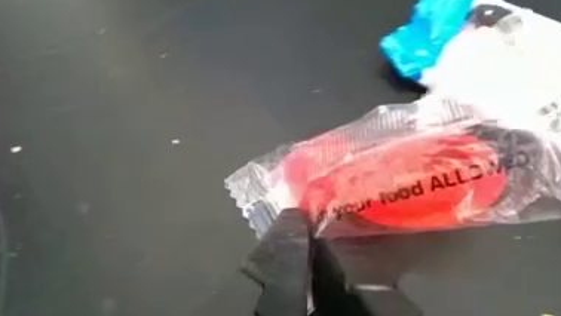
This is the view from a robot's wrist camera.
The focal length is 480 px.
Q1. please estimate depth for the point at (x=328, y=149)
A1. 115 mm.

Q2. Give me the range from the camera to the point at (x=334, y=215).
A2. 108 mm.

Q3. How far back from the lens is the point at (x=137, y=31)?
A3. 135 mm.

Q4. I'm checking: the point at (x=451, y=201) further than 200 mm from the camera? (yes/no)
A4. No.

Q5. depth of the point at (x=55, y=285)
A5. 112 mm.

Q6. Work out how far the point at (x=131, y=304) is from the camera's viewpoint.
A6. 109 mm.

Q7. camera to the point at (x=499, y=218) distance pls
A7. 107 mm.

